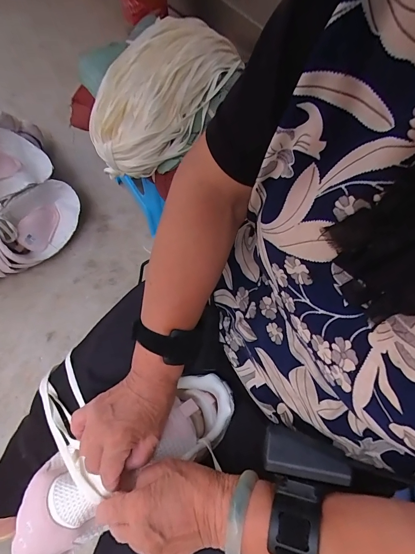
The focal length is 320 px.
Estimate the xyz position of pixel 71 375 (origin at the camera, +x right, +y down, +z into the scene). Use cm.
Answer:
(-16.8, 12.2, 40.1)

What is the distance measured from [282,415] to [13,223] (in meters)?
0.732

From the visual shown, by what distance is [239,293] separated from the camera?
34.0 cm

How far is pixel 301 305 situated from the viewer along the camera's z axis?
248 millimetres

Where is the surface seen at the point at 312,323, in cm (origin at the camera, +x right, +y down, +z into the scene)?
(7.9, 3.5, 24.6)

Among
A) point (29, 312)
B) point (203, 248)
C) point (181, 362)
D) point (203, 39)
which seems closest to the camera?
point (203, 248)

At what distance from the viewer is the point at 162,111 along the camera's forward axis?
56.5 cm

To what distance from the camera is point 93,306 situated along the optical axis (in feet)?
2.662

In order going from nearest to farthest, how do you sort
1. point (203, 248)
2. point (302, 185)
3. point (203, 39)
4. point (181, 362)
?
point (302, 185)
point (203, 248)
point (181, 362)
point (203, 39)

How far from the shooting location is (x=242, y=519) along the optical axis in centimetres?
25.6

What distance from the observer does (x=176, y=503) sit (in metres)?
0.273

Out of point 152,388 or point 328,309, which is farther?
point 152,388

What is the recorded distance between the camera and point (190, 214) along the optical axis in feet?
0.919

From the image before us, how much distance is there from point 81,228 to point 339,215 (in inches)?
33.24

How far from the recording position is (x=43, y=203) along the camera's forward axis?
80.8 centimetres

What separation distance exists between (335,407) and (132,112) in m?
0.550

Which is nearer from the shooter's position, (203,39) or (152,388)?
(152,388)

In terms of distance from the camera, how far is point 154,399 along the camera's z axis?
1.052 ft

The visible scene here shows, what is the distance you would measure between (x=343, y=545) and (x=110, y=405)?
22.3 cm

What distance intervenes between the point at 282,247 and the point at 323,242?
1.35 inches

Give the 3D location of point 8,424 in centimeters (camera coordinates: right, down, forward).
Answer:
(-41.8, 30.9, 68.2)

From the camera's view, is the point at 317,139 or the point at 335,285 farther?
the point at 335,285

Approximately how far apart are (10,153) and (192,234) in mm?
720
